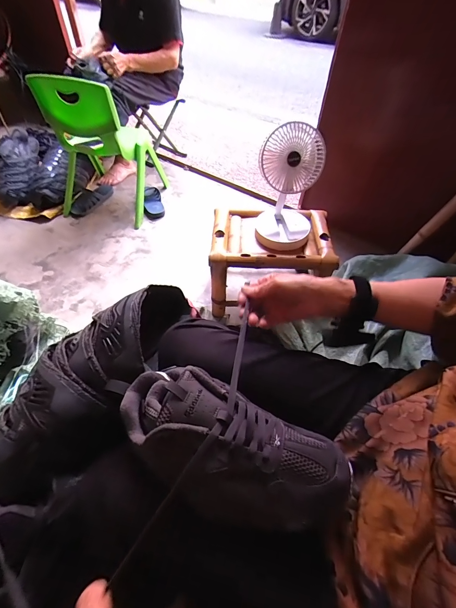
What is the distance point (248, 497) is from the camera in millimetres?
286

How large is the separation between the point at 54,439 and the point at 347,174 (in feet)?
4.88

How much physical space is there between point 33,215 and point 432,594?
161.7cm

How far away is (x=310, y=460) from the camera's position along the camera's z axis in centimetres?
29.3

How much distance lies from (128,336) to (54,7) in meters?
1.97

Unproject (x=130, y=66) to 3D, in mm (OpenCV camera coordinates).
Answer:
(-424, -1027, 1294)

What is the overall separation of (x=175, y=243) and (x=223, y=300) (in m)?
0.48

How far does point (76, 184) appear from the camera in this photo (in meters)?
1.44

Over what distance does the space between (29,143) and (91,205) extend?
0.63 meters

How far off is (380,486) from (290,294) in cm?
24.0

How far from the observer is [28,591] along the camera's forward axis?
13.85 inches

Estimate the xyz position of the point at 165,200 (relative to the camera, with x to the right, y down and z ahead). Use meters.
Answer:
(-0.301, -0.504, 1.453)

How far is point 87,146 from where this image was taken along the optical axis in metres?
1.16

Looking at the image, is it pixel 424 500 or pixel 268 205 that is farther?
pixel 268 205

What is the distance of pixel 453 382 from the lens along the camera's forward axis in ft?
1.03

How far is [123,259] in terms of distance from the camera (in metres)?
1.20

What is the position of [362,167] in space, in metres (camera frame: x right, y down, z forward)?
(0.625, -0.633, 1.384)

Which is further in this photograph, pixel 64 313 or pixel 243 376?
pixel 64 313

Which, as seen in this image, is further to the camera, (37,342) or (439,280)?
(37,342)

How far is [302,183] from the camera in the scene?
0.79 meters

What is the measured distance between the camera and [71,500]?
0.38m

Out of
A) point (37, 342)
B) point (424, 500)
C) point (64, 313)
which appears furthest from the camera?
point (64, 313)

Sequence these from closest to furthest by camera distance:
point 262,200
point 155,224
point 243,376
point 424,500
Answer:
point 424,500 → point 243,376 → point 155,224 → point 262,200
